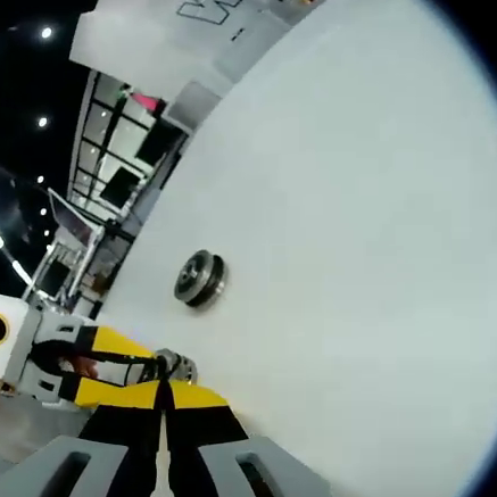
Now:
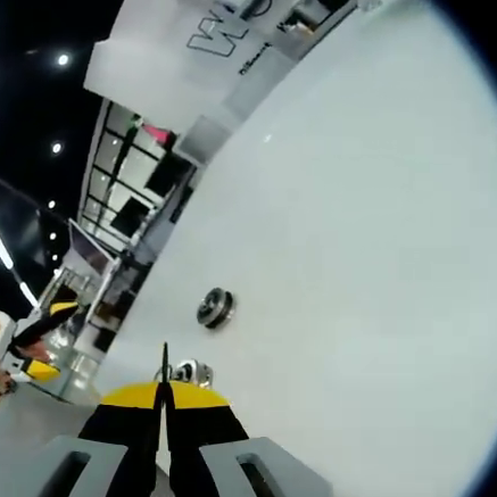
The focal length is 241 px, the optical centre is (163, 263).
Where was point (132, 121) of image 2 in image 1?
[121, 91]
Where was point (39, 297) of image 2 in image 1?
[32, 274]
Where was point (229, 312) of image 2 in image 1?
[218, 284]
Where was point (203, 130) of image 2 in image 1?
[193, 96]
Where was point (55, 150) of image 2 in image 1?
[41, 124]
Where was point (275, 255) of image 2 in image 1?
[282, 204]
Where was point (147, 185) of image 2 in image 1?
[137, 155]
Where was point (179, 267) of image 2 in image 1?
[163, 232]
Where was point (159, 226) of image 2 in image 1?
[149, 195]
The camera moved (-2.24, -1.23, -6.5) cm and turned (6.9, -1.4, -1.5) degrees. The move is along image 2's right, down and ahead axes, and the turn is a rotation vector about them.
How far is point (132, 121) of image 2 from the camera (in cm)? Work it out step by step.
Same point in image 1: (121, 91)
Lens distortion: too large to triangulate
Depth by eye: about 317.2 cm
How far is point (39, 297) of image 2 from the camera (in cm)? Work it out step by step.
Same point in image 1: (32, 274)
Lens distortion: too large to triangulate
Depth by eye: about 505.5 cm
